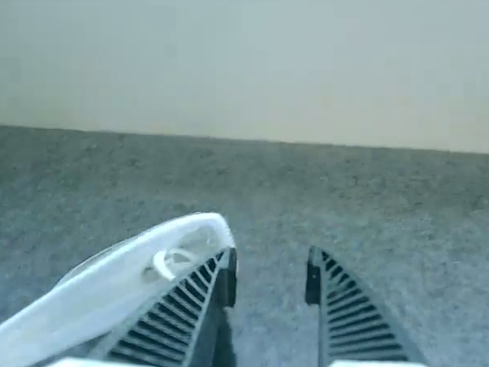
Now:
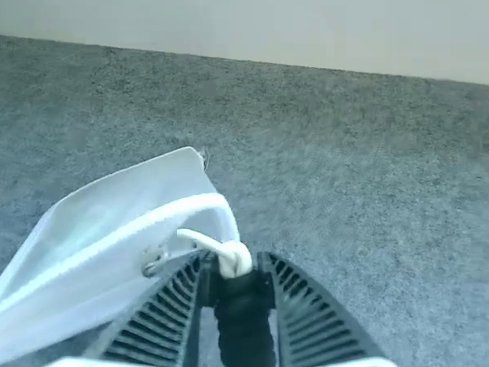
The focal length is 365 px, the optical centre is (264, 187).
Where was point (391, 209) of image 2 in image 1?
[391, 263]
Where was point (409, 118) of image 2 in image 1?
[398, 183]
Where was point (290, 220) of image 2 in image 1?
[293, 276]
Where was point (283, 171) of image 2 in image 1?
[284, 232]
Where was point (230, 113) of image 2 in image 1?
[231, 183]
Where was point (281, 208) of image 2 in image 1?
[284, 264]
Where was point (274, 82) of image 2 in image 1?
[271, 156]
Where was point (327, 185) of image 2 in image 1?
[327, 243]
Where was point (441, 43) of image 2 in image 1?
[418, 118]
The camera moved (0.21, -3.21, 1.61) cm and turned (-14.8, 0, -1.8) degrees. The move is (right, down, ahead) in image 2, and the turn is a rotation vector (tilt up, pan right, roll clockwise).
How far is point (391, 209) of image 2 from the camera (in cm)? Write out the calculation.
Match in image 1: (391, 263)
Lens distortion: small
Without the rotation = (391, 263) rotated by (14.8, 0, 1.8) degrees = (387, 171)
Shift in y = 171 − 209 = -38 px
Pixels from centre = 171 − 187 = -16 px
Depth = (focal length × move down − pixels from centre × move ahead) ÷ shift = (365 × (-3.21) − (-16) × 1.61) ÷ (-38) = (-1171.65 − (-25.76)) ÷ (-38) = -1145.89 ÷ (-38) = 30.2 cm
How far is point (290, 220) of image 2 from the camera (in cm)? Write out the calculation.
Match in image 1: (293, 276)
Lens distortion: small
Without the rotation = (293, 276) rotated by (14.8, 0, 1.8) degrees = (291, 181)
Shift in y = 181 − 220 = -39 px
Pixels from centre = 181 − 187 = -6 px
Depth = (focal length × move down − pixels from centre × move ahead) ÷ shift = (365 × (-3.21) − (-6) × 1.61) ÷ (-39) = (-1171.65 − (-9.66)) ÷ (-39) = -1161.99 ÷ (-39) = 29.8 cm
